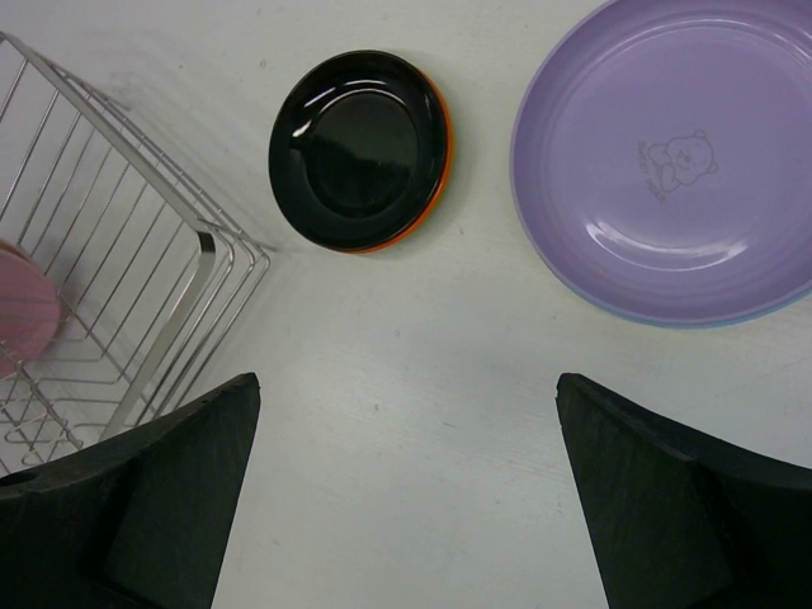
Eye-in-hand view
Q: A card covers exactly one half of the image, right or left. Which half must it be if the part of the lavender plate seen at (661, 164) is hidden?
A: Right
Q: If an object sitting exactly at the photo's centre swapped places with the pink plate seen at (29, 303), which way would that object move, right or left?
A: Left
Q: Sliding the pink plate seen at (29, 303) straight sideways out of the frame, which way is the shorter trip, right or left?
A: Left
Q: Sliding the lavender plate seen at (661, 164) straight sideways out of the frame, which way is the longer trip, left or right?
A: Left
